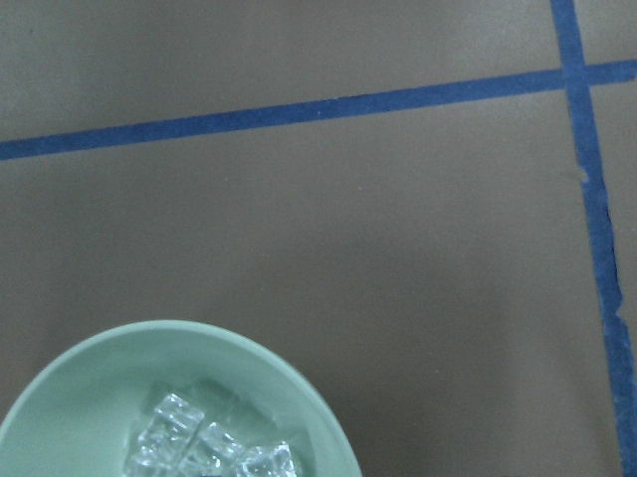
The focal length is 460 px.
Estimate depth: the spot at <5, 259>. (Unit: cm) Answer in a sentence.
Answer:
It's about 23 cm away.
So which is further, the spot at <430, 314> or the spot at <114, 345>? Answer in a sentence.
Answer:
The farther one is the spot at <430, 314>.
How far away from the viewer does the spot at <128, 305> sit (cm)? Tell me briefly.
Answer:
22 cm.
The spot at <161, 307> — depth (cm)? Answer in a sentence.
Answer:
Its depth is about 21 cm.
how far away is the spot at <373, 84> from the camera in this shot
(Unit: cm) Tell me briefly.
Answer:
Roughly 21 cm from the viewpoint.
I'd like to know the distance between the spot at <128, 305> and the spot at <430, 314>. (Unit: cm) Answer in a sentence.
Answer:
I'd say 14 cm.
